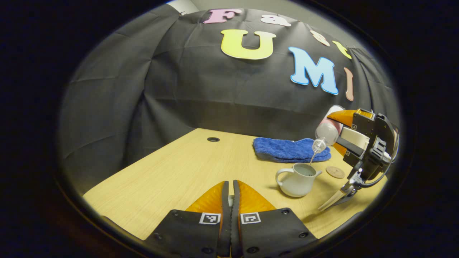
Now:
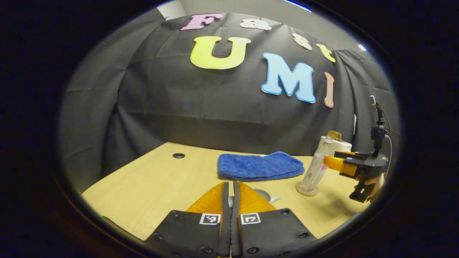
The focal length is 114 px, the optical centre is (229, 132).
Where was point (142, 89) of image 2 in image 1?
[172, 77]
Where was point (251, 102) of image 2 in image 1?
[282, 91]
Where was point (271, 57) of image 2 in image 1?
[296, 51]
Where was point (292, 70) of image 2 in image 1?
[316, 63]
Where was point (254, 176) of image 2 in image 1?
[291, 157]
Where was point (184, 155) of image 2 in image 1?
[218, 139]
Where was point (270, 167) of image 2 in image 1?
[302, 151]
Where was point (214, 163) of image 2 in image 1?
[249, 146]
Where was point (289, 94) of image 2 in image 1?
[315, 85]
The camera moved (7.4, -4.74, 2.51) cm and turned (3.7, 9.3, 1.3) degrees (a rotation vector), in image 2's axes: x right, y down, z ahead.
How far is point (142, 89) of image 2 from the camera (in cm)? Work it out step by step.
In image 1: (172, 77)
Lens distortion: too large to triangulate
Depth by eye ≈ 48.7 cm
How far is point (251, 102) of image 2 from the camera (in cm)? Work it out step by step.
In image 1: (282, 91)
Lens distortion: too large to triangulate
Depth by eye ≈ 57.6 cm
